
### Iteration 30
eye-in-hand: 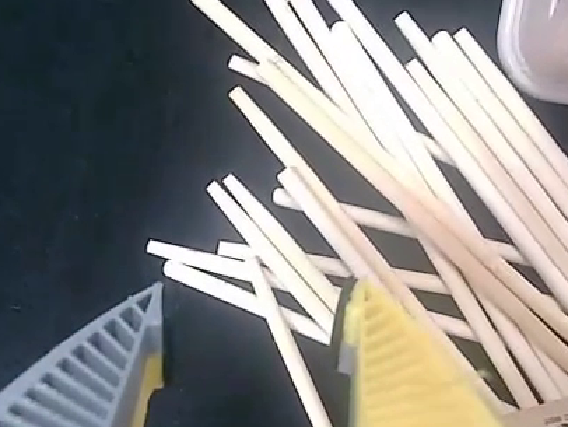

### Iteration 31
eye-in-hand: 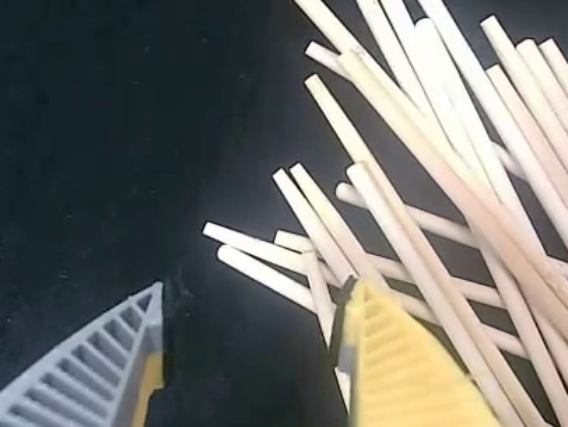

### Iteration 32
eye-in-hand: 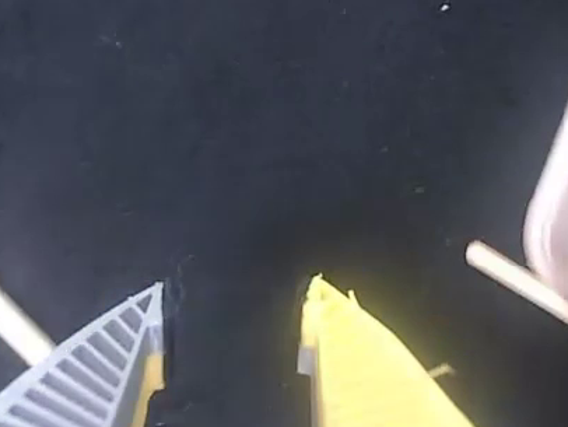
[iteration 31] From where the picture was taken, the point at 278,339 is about 198 millimeters away.
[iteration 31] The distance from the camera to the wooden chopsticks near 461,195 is 191 millimeters.
